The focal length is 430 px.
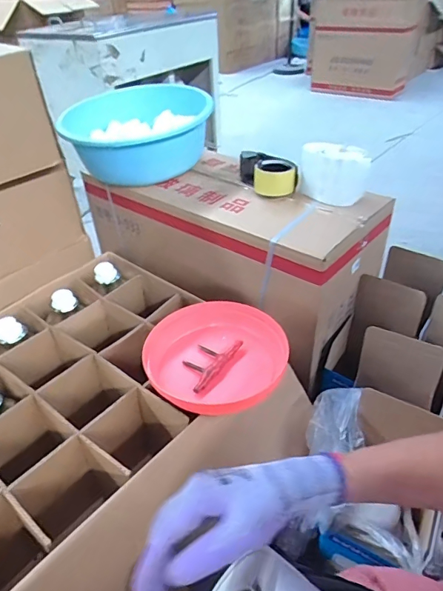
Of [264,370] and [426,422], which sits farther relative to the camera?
[264,370]

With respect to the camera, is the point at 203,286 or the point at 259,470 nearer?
the point at 259,470

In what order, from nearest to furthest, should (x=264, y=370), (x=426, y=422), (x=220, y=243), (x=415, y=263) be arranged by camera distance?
(x=426, y=422) → (x=264, y=370) → (x=220, y=243) → (x=415, y=263)

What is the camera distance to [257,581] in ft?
1.21

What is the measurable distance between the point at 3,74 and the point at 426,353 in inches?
34.25

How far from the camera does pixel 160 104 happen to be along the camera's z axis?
1249 mm

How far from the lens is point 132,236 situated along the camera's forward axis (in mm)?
1109

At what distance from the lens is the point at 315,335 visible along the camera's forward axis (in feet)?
3.00

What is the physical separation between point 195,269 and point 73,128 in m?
0.90

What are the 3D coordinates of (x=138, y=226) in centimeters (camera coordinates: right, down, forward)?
(-20.4, -16.9, 106.1)

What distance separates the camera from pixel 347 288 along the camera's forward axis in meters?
0.93

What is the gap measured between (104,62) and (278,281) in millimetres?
1415

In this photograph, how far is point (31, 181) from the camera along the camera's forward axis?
86.9cm

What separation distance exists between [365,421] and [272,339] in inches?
7.79

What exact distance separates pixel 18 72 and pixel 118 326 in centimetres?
50.4

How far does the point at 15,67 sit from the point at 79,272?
38.8cm

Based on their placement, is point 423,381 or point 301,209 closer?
point 423,381

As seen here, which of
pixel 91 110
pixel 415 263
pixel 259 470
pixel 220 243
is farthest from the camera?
pixel 91 110

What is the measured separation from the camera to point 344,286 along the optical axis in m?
0.92

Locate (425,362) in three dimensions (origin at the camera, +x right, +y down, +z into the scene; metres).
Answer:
(0.357, 0.117, 0.752)

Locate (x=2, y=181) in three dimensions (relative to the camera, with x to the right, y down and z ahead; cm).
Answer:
(-41.2, -21.4, 81.0)

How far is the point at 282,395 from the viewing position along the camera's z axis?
0.77m

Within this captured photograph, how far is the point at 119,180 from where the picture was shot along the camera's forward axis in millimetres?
1068
